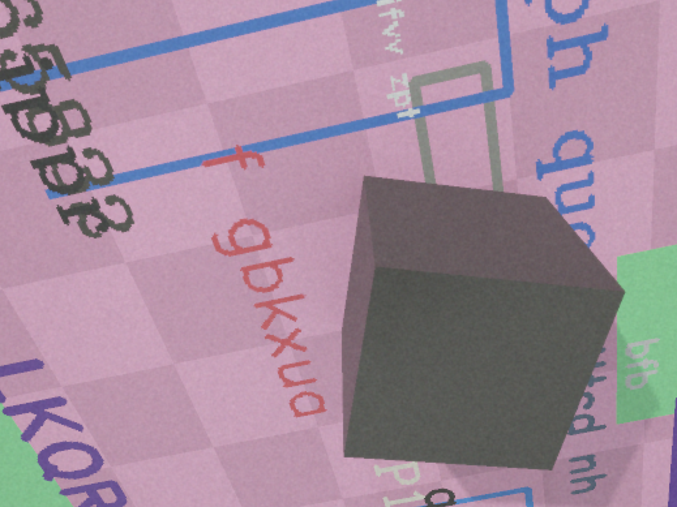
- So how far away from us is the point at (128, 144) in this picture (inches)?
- ~6.0 in
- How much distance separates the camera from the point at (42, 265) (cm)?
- ~16.9 cm
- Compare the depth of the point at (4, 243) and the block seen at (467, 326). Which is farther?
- The point at (4, 243)
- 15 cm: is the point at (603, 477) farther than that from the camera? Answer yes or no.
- Yes
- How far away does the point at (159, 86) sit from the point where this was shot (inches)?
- ~5.8 in
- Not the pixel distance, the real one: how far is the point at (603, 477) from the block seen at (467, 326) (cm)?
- ~13.7 cm
